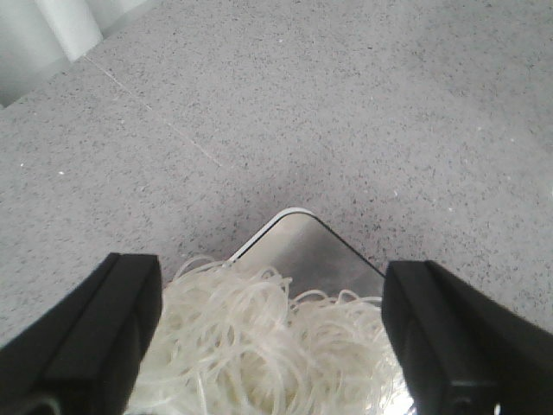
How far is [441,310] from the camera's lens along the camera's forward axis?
8.6 centimetres

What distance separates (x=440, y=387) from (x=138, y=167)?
0.333 meters

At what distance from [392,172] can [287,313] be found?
0.621 feet

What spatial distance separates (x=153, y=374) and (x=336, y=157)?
0.778 feet

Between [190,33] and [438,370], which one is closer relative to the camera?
[438,370]

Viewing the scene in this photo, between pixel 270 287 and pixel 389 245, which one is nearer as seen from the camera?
pixel 270 287

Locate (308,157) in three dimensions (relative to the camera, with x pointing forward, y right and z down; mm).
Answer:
(373, 28, -27)

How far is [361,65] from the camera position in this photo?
0.423 metres

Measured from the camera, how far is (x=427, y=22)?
452 millimetres

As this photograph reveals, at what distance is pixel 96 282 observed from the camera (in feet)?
0.300

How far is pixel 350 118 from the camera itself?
393 millimetres

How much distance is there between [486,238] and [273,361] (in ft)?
0.724

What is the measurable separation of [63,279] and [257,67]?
0.256m

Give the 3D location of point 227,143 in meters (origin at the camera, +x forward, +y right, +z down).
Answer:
(0.380, -0.044, -0.041)

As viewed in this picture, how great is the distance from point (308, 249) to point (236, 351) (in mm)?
108

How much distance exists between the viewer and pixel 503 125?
0.389m

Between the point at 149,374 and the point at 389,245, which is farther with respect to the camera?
the point at 389,245

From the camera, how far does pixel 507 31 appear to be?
17.57 inches

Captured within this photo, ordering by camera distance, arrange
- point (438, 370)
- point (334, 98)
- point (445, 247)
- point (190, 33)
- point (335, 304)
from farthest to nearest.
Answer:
point (190, 33), point (334, 98), point (445, 247), point (335, 304), point (438, 370)

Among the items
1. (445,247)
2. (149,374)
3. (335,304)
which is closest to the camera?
(149,374)

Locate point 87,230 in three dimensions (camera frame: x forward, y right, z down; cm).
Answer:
(34.0, -15.1, 3.4)

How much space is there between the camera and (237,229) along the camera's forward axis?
0.340 m

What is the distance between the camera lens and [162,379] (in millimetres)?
192
